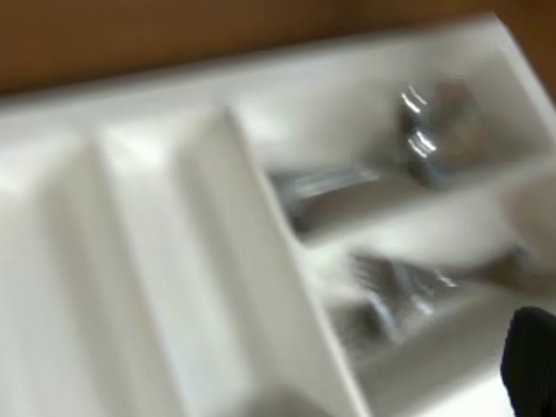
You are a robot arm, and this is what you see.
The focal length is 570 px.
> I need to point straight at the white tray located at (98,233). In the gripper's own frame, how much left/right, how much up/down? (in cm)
Go 7.6cm to the left and 10.2cm down.
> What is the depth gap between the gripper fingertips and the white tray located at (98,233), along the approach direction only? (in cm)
Roughly 17.5cm ahead of the tips.
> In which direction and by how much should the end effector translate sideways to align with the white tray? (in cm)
That's 7.6cm to the left.
